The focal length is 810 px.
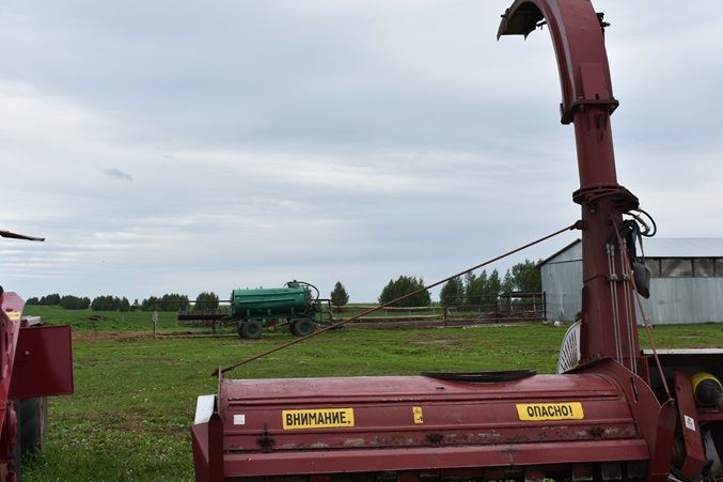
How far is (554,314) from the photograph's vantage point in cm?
3957

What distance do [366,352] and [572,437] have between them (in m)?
16.9

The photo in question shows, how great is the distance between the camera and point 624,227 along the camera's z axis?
207 inches

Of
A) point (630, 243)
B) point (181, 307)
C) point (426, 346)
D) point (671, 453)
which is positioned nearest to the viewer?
point (671, 453)

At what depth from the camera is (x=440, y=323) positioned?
124 feet

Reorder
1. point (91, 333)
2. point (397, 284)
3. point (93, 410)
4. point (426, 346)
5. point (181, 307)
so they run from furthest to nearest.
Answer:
point (397, 284) → point (181, 307) → point (91, 333) → point (426, 346) → point (93, 410)

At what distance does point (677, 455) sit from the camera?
507 cm

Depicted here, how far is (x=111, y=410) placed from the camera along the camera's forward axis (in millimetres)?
10939

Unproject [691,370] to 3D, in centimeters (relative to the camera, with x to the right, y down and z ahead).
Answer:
(222, 87, 547)

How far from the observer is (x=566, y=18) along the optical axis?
18.7 feet

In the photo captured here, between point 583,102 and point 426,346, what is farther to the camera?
point 426,346

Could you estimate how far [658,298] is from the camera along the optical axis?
3591 cm

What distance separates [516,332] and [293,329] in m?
9.29

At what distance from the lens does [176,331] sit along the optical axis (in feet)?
116

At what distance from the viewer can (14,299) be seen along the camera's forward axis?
4.51 metres

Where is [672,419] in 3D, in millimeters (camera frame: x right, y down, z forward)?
(1625, 933, 4263)

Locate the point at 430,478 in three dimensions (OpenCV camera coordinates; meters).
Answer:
(0.37, 1.27, 4.35)

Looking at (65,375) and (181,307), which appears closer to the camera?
(65,375)

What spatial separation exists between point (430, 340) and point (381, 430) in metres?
23.0

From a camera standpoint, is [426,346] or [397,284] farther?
[397,284]

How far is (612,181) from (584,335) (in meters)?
1.05

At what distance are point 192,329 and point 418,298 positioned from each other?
21.0 metres

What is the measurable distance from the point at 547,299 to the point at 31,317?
36416 millimetres
